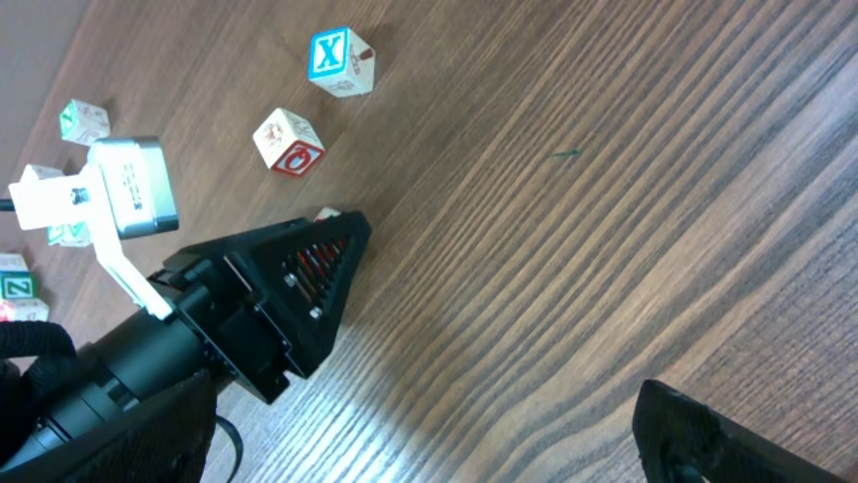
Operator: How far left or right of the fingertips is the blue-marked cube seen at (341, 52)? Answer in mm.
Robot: left: 52 mm
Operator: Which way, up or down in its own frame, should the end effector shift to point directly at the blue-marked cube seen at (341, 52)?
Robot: up
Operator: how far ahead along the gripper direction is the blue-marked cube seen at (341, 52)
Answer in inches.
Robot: ~8.4 in
